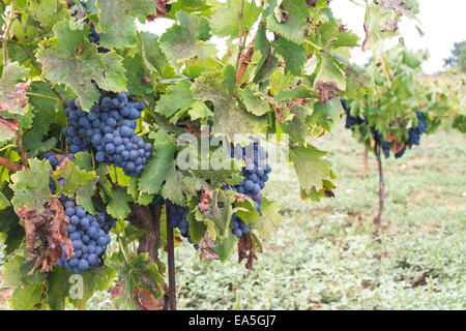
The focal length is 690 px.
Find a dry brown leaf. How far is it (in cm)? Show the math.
Location: (46, 235)
Opposite edges: (47, 271), (51, 197)
Size in pixels = sqrt((51 - 47)**2 + (271 - 197)**2) = 74 px
Real size ~ 10.8 cm
Depth = focal length * real size / size in pixels = 690 * 10.8 / 74 = 100.7 cm
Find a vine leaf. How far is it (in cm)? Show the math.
Location: (80, 63)
Opposite edges: (48, 39), (122, 91)
Size in pixels = sqrt((122 - 48)**2 + (91 - 39)**2) = 90 px
Real size ~ 13.1 cm
Depth = focal length * real size / size in pixels = 690 * 13.1 / 90 = 100.4 cm
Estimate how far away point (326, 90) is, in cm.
107.7
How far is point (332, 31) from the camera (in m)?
1.076
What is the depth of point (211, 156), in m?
1.046
